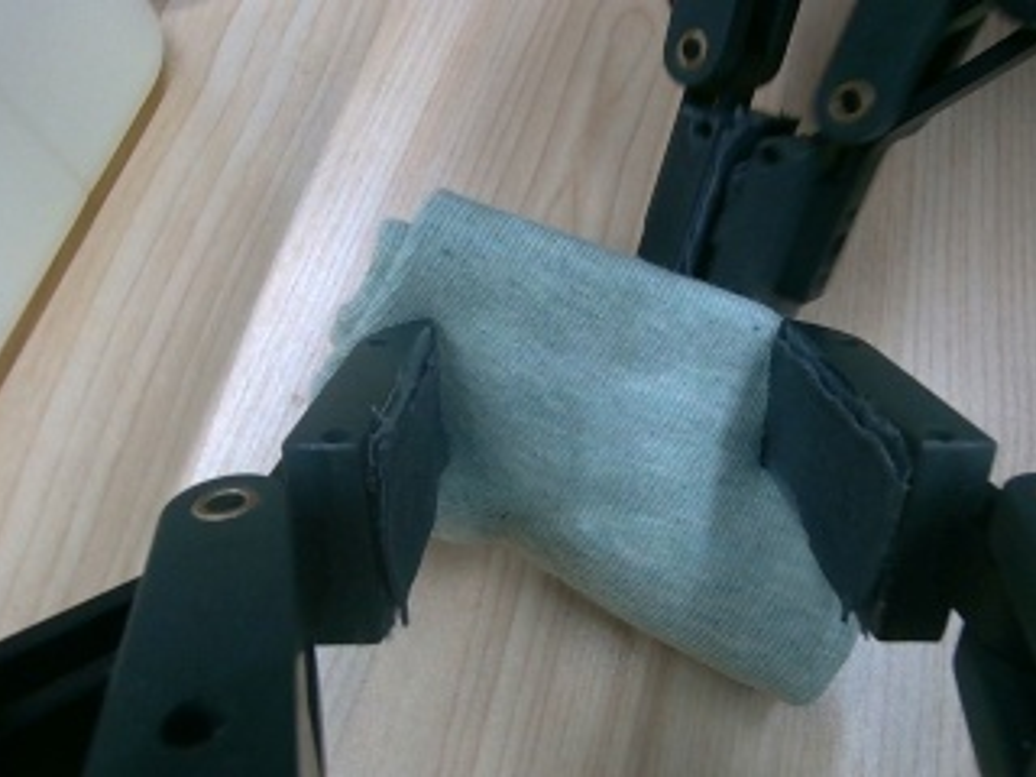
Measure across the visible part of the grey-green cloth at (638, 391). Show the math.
Real span ≈ 4.3 cm
Opposite edges: (552, 571), (692, 282)
Apparent span = √((692 − 552)² + (571 − 282)²) = 321 px
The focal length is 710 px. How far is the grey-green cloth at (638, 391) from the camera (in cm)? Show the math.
Distance = focal length × real span ÷ apparent span = 710 × 4.3 ÷ 321 = 9.5 cm
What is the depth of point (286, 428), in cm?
13.1
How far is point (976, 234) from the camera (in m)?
0.140
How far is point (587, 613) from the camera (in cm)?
11.6
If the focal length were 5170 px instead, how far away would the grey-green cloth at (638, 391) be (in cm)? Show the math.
Distance = focal length × real span ÷ apparent span = 5170 × 4.3 ÷ 321 = 69.3 cm
